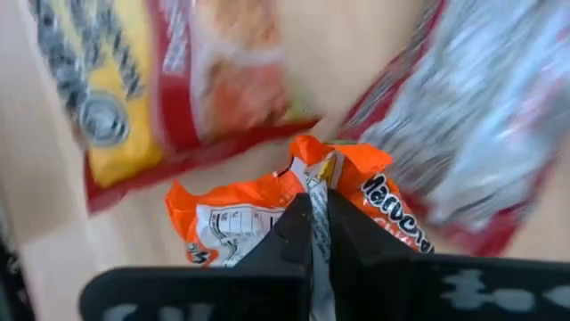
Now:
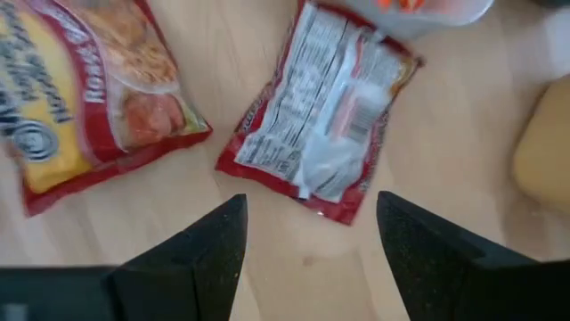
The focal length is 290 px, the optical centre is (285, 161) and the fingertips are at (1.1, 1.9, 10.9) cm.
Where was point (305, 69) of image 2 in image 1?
[473, 34]
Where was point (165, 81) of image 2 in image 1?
[264, 45]
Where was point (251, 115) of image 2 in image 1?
[372, 101]
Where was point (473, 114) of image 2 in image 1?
out of view
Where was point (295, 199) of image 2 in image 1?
[420, 221]
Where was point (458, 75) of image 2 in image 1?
out of view
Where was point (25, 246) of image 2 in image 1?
[93, 249]
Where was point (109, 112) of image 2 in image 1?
[192, 85]
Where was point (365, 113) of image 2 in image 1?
[563, 105]
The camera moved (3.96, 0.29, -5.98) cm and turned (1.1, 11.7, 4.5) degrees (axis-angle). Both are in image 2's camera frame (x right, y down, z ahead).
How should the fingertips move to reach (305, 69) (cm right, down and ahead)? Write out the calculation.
Same point in image 1: (473, 34)
Lens distortion: small
Without the rotation = (473, 34) rotated by (-1.1, -11.7, -4.5) degrees = (388, 42)
Parallax in x = 388 - 305 = 83 px
Pixels from centre = 388 - 285 = 103 px
Depth = (focal length * move right - pixels from centre * move ahead) / parallax = (290 * 3.96 - 103 * (-5.98)) / 83 = (1148.4 - (-615.94)) / 83 = 1764.34 / 83 = 21.3 cm
Right of the camera = (x - centre x) * depth / focal length = (305 - 285) * 21.3 / 290 = 1.5 cm
Down from the camera = (y - centre y) * depth / focal length = (69 - 161) * 21.3 / 290 = -6.8 cm
Offset = (right, down, depth) - fingertips = (1.5, -6.8, 21.3) - (1.1, 1.9, 10.9) = (0.4, -8.7, 10.4) cm
Would the fingertips close on that exact spot? no
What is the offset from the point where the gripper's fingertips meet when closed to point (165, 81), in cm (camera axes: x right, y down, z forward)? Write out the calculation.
Same point in image 1: (264, 45)
Lens distortion: small
Without the rotation = (264, 45) rotated by (-1.1, -11.7, -4.5) degrees = (194, 51)
Parallax in y = 51 - 81 = -30 px
Pixels from centre = 51 - 161 = -110 px
Depth = (focal length * move down - pixels from centre * move ahead) / parallax = (290 * 0.29 - (-110) * (-5.98)) / (-30) = (84.1 - 657.8) / (-30) = -573.7 / (-30) = 19.1 cm
Right of the camera = (x - centre x) * depth / focal length = (165 - 285) * 19.1 / 290 = -7.9 cm
Down from the camera = (y - centre y) * depth / focal length = (81 - 161) * 19.1 / 290 = -5.3 cm
Offset = (right, down, depth) - fingertips = (-7.9, -5.3, 19.1) - (1.1, 1.9, 10.9) = (-9.0, -7.2, 8.2) cm
Would the fingertips close on that exact spot? no
